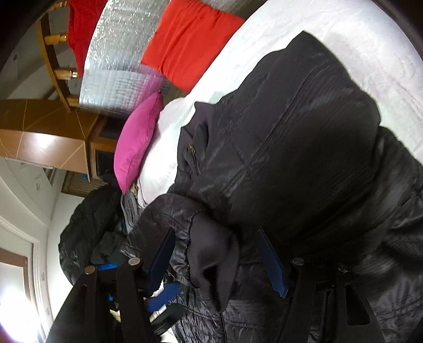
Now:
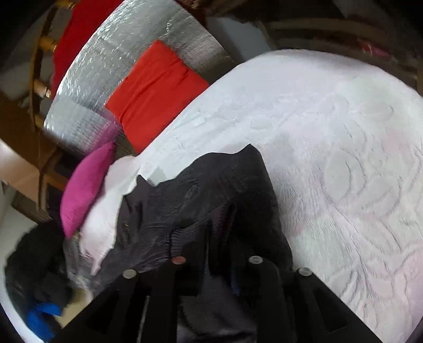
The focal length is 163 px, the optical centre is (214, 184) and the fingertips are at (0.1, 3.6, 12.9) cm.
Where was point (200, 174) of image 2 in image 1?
[268, 69]
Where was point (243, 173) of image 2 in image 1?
[310, 53]
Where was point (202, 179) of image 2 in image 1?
[272, 70]
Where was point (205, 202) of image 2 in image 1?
[280, 86]
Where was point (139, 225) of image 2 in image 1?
[206, 142]
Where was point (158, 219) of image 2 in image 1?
[229, 124]
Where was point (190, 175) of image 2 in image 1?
[258, 73]
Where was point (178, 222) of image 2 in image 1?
[254, 115]
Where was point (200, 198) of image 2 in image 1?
[275, 83]
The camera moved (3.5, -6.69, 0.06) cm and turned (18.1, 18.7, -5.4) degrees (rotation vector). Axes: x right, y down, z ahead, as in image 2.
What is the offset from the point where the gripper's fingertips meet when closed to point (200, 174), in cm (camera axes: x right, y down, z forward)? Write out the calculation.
Same point in image 1: (268, 69)
Lens distortion: too large to triangulate
Depth ≈ 19.1 cm
Right of the camera = (x - centre x) * depth / focal length = (200 - 214) * 19.1 / 163 = -1.6 cm
Down from the camera = (y - centre y) * depth / focal length = (174 - 184) * 19.1 / 163 = -1.2 cm
From the fingertips = (right, down, depth) - fingertips = (-1.6, -1.2, 19.1) - (0.1, 3.6, 12.9) = (-1.7, -4.8, 6.2) cm
Between the fingers? no
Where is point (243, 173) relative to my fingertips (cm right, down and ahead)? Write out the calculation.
Same point in image 1: (310, 53)
Lens distortion: too large to triangulate
Depth ≈ 14.4 cm
Right of the camera = (x - centre x) * depth / focal length = (243 - 214) * 14.4 / 163 = 2.6 cm
Down from the camera = (y - centre y) * depth / focal length = (173 - 184) * 14.4 / 163 = -1.0 cm
From the fingertips = (right, down, depth) - fingertips = (2.6, -1.0, 14.4) - (0.1, 3.6, 12.9) = (2.5, -4.6, 1.5) cm
Between the fingers? no
